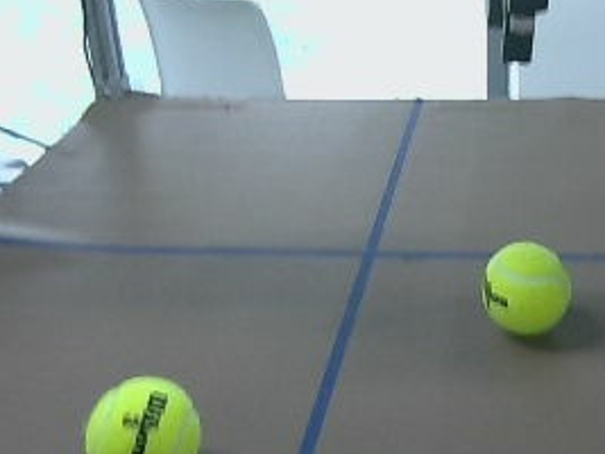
Farther one, pixel <302, 427> or pixel <168, 287>?

Pixel <168, 287>.

Kindly provide the distance between pixel <171, 169> and pixel <302, 427>. In centimetres, please. Round it.

48 centimetres.

Please verify whether the lens is less than 200 centimetres from pixel <103, 44>. Yes or no?

Yes.

Of the two, pixel <171, 169> and pixel <531, 5>, which is closest to the camera?

Pixel <531, 5>.

Camera distance of pixel <431, 219> (centimetres)? Round it.

98 centimetres.

